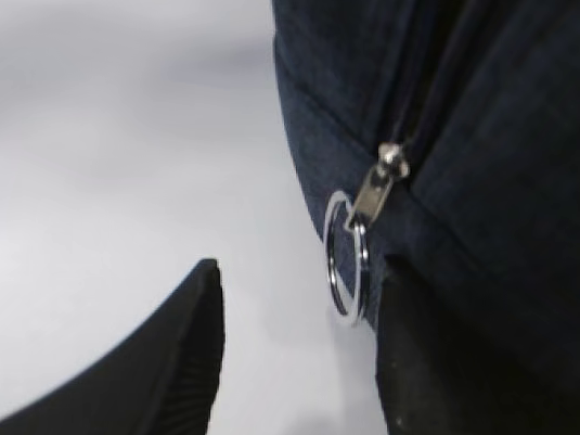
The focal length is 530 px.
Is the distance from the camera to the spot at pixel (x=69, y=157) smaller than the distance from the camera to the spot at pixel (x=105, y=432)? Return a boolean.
False
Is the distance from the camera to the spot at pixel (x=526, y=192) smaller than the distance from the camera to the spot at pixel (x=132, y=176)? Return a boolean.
True
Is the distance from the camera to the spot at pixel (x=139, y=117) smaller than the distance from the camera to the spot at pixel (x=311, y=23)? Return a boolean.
False
